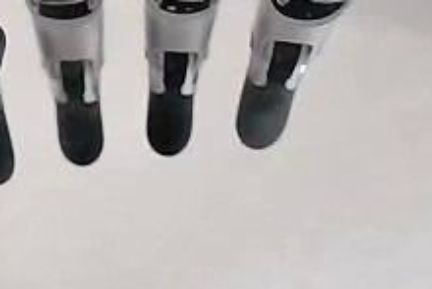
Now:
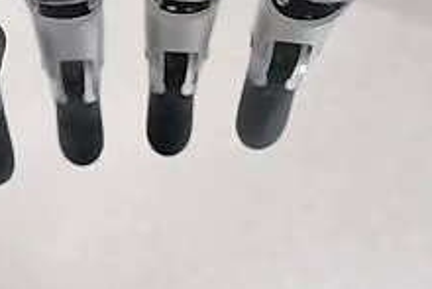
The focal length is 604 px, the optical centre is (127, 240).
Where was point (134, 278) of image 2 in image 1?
out of view
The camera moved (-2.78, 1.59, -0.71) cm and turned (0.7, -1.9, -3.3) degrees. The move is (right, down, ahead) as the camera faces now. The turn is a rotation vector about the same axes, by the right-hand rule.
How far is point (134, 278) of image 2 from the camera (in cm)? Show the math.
Match in image 1: out of view, so can't triangulate
Depth by eye ≈ 60.0 cm
